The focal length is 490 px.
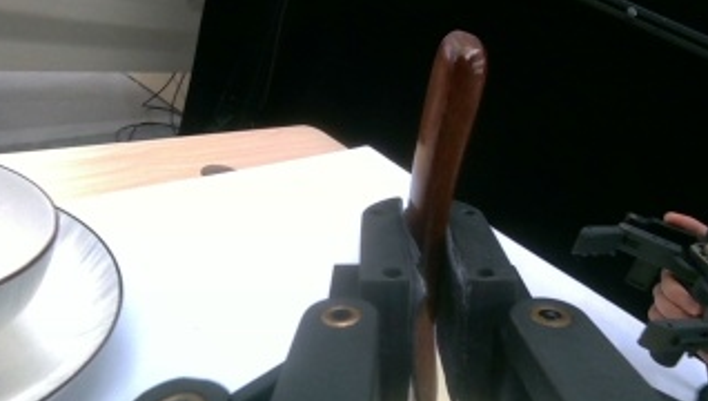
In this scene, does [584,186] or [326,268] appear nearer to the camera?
[326,268]

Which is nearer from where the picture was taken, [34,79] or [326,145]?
[326,145]

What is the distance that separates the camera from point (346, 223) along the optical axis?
490 millimetres

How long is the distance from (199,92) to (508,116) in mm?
899

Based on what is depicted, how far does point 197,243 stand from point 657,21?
1134mm

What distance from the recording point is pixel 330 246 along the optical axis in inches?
17.50

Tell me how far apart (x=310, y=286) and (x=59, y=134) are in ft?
5.338

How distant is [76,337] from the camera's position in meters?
0.250

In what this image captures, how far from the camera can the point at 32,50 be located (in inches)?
54.42

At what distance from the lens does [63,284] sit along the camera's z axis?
0.908ft

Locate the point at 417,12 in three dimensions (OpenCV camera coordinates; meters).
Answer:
(0.180, -0.530, 1.364)

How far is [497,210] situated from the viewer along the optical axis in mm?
1346

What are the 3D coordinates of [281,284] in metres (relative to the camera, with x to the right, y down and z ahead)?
(-0.055, 0.064, 0.374)

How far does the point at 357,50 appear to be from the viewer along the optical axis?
1.490 metres

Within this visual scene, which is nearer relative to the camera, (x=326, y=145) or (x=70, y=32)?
(x=326, y=145)

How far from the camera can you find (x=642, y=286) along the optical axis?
1.316ft

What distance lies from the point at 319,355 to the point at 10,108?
6.146 feet

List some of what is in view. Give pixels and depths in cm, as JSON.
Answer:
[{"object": "handle", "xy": [444, 152], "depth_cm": 8.5}]
